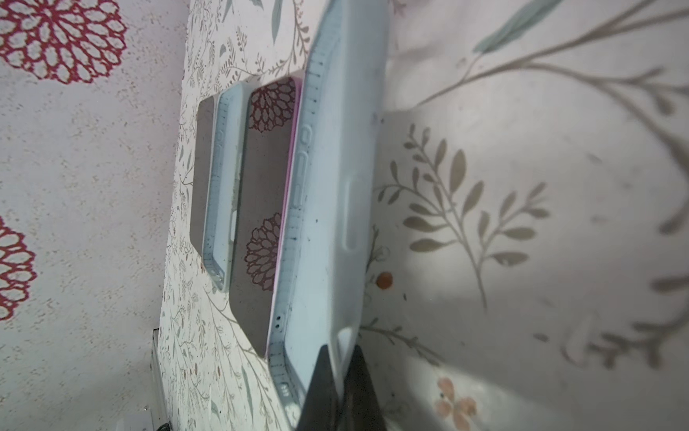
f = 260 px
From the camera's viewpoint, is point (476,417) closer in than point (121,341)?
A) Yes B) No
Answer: A
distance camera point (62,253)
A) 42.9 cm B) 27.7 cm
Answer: A
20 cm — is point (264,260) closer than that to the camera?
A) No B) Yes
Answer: B
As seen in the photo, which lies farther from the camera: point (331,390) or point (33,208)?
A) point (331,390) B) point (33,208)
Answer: B
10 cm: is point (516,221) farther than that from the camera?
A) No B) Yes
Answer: A
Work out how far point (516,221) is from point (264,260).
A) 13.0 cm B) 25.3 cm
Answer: A
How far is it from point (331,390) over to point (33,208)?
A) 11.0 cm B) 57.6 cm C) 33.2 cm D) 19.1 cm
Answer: B
